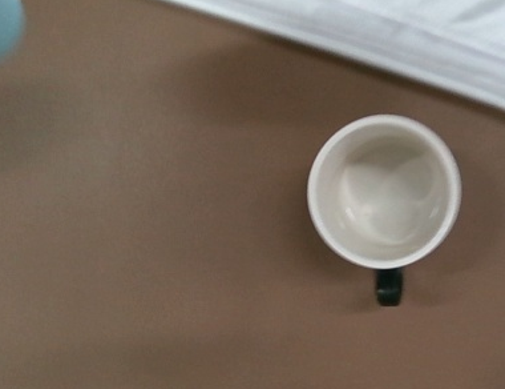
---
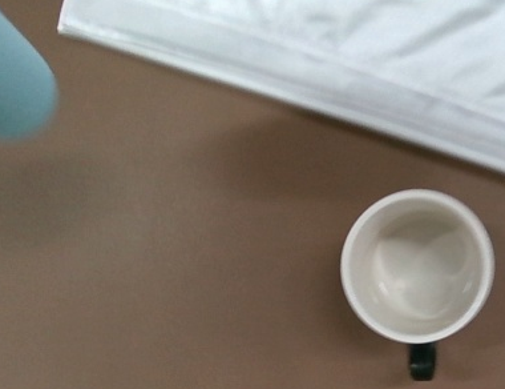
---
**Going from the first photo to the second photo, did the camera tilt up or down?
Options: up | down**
up

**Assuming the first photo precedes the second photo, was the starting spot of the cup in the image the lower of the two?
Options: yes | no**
no

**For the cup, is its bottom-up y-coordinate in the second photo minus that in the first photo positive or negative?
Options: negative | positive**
negative

